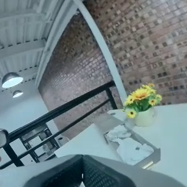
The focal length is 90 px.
With the drawer @ column 133, row 146 set to zero depth, the surface at column 45, row 34 sits at 1.96 m.
In camera coordinates, the surface at column 47, row 31 has a depth of 2.19 m.
From the lens, the surface at column 44, row 76 is about 3.46 m away.
Between the surface at column 34, row 134 and the surface at column 13, row 161, the object deeper in the scene is the surface at column 34, row 134.
